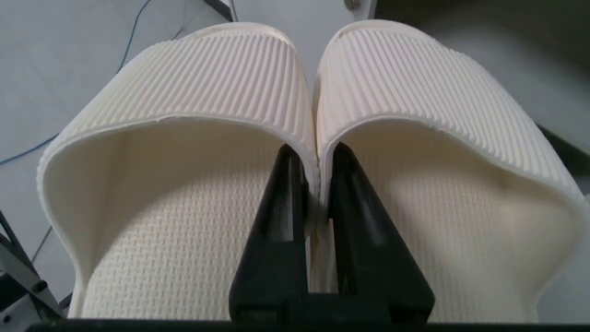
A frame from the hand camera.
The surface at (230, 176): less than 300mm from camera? yes
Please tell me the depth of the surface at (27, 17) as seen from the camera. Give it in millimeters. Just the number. 1451
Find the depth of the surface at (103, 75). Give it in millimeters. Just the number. 1274
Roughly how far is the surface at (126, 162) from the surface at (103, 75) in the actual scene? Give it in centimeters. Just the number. 136.3
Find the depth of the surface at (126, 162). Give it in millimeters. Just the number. 165
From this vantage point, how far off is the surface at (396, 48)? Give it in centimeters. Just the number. 17.5
